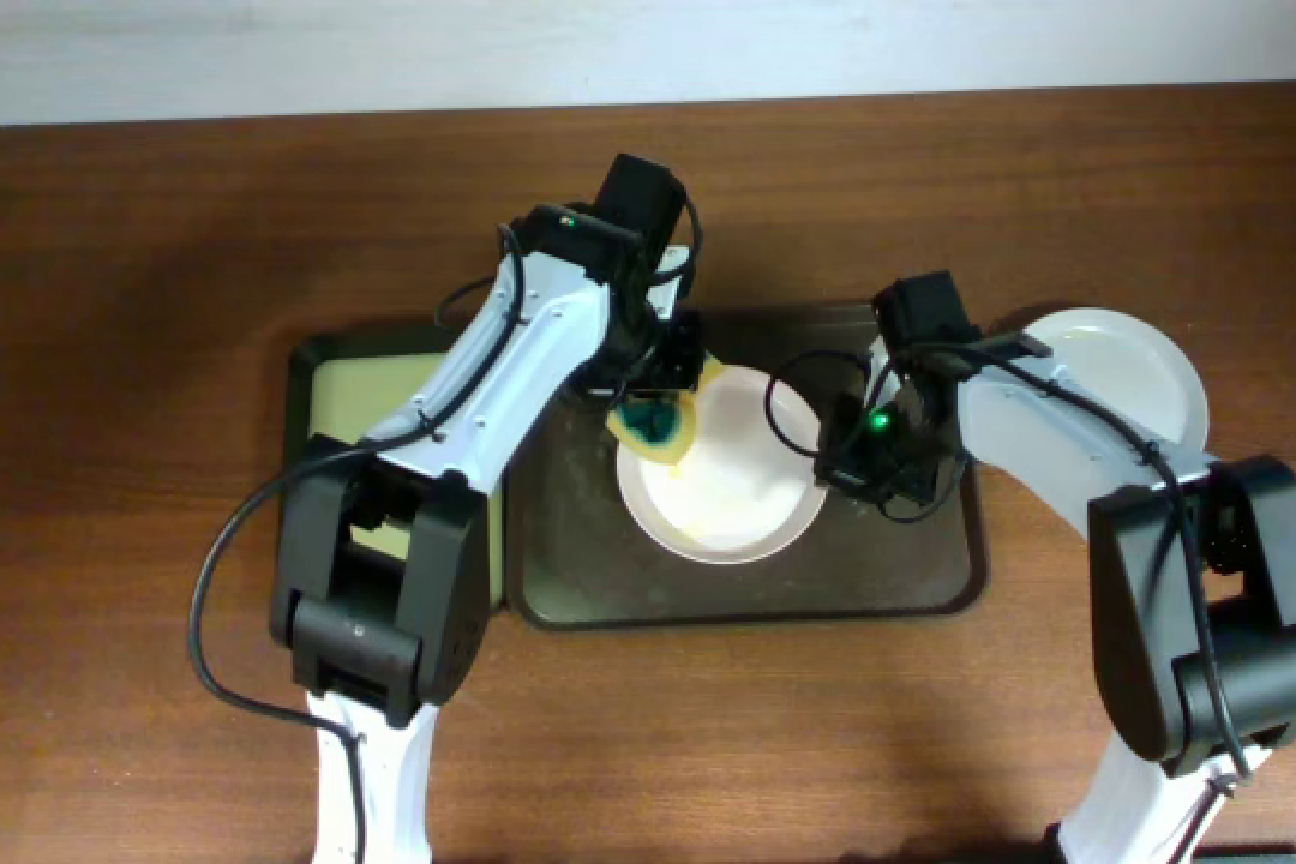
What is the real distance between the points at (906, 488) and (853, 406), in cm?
7.6
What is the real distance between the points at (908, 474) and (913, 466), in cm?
1.7
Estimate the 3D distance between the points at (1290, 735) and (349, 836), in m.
0.492
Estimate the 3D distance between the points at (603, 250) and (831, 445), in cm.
28.1
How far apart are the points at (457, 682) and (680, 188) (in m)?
0.369
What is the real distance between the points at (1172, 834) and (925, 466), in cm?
30.7
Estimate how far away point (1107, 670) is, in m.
0.528
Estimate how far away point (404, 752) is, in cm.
58.3
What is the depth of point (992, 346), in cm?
70.8
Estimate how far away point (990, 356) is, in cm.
69.3
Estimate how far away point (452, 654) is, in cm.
53.4
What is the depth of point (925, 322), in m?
0.761
